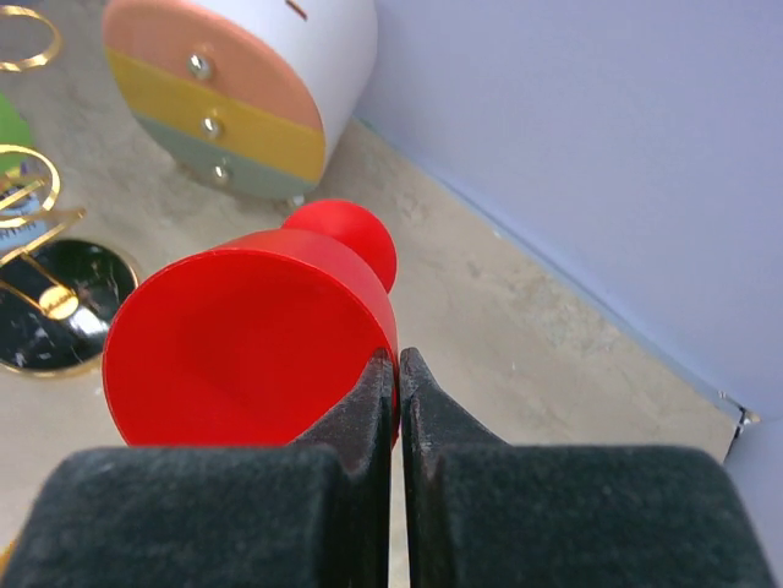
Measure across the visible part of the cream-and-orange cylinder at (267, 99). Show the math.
Actual span ≈ 24.4 cm
Edge pixels: (125, 99), (357, 99)
Span in pixels = 357 - 125 = 232 px
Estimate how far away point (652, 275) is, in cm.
59.4
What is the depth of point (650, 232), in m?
0.55
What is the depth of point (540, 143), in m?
0.56
